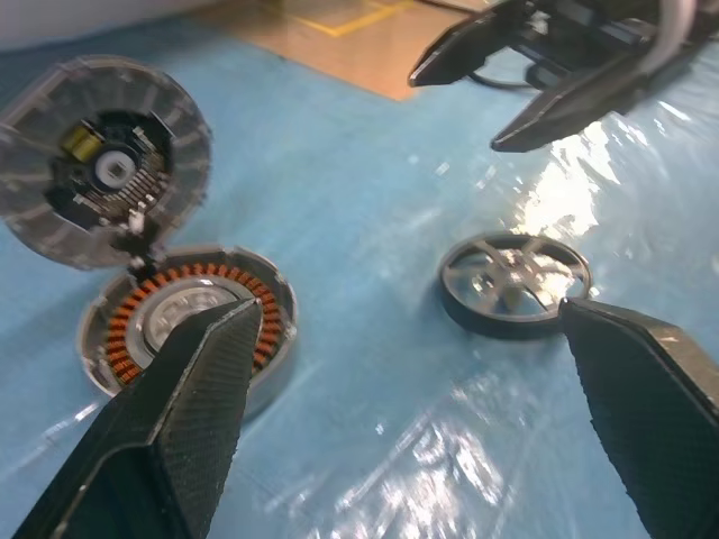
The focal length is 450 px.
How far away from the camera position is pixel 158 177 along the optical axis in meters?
0.210

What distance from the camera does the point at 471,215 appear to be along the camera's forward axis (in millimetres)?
324

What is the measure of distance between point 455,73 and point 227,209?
171mm

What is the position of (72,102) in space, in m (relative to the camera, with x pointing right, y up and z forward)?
(-0.108, 0.065, 0.164)

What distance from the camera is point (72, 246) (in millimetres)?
190

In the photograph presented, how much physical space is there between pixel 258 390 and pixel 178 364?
0.144 m

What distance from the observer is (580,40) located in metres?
0.206

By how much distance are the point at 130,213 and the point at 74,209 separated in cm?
2.5

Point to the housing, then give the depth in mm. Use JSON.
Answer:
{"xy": [166, 310], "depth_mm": 208}

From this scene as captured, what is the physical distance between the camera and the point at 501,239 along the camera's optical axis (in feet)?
0.907

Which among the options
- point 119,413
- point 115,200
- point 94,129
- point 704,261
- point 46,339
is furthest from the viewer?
point 704,261

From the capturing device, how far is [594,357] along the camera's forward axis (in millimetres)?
85

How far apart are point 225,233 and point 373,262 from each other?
0.322ft

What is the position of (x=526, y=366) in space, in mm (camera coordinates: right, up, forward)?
(91, -50, 239)

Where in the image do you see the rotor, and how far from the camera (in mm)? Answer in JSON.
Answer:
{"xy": [515, 283], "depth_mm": 253}

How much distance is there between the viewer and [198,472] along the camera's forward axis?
7.1 centimetres

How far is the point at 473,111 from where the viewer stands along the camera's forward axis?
0.432 metres

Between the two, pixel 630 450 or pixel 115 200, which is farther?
pixel 115 200

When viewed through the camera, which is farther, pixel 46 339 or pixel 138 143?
pixel 46 339
